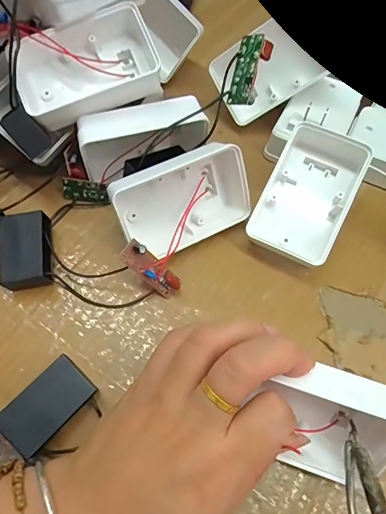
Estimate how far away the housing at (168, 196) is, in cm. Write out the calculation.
Opposite edges: (121, 226), (246, 176)
Actual size ~ 9.1 cm
Apparent size = sqrt((246 - 121)**2 + (226 - 176)**2) = 135 px
Focal length ~ 380 px
Distance from the camera = focal length * actual size / apparent size = 380 * 9.1 / 135 = 25.6 cm
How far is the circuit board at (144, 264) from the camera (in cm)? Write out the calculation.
Opposite edges: (125, 246), (175, 292)
Actual size ~ 4.3 cm
Apparent size = sqrt((175 - 125)**2 + (292 - 246)**2) = 68 px
Distance from the camera = focal length * actual size / apparent size = 380 * 4.3 / 68 = 24.0 cm
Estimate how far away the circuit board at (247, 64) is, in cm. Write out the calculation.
Opposite edges: (261, 33), (235, 105)
Actual size ~ 4.9 cm
Apparent size = sqrt((261 - 235)**2 + (105 - 33)**2) = 77 px
Distance from the camera = focal length * actual size / apparent size = 380 * 4.9 / 77 = 24.2 cm
